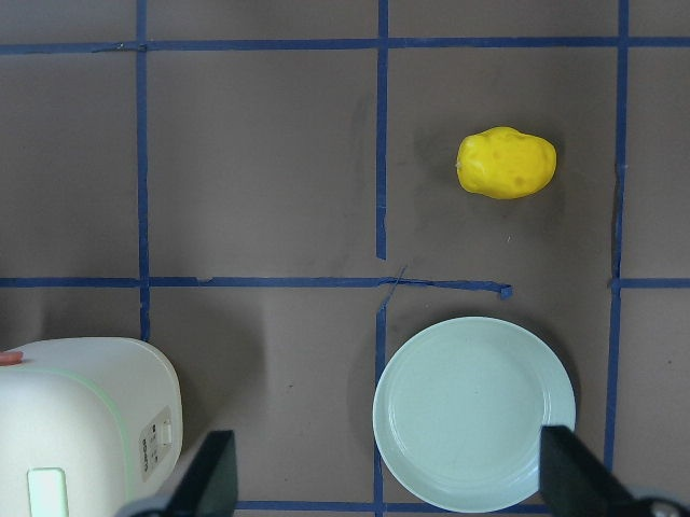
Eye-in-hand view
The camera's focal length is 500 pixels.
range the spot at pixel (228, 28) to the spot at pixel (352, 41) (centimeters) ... 12
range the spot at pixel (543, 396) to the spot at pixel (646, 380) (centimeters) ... 11
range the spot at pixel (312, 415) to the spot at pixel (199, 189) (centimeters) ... 26
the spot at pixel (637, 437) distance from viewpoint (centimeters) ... 52
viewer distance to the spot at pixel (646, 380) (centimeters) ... 51
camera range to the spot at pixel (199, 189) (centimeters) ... 51
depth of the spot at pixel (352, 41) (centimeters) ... 50
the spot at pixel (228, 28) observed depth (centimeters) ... 50
